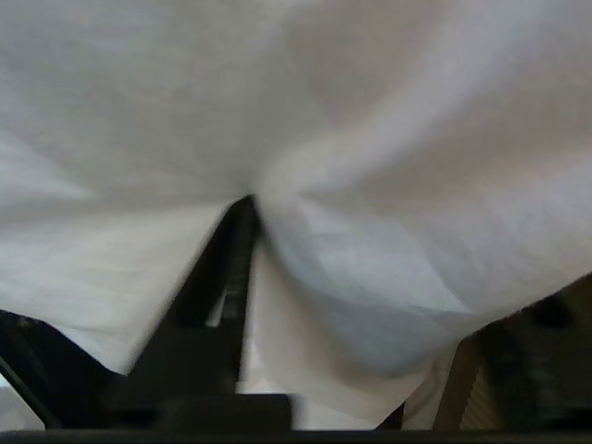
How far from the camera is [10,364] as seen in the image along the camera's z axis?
0.39 metres

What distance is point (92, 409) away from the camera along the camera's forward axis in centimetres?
45.5

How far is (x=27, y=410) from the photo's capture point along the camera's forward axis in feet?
1.25

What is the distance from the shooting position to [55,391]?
424mm

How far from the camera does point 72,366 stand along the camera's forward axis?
1.570 feet

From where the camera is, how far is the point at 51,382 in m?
0.43

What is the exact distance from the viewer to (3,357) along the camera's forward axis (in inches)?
15.26

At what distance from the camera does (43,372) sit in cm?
42.8
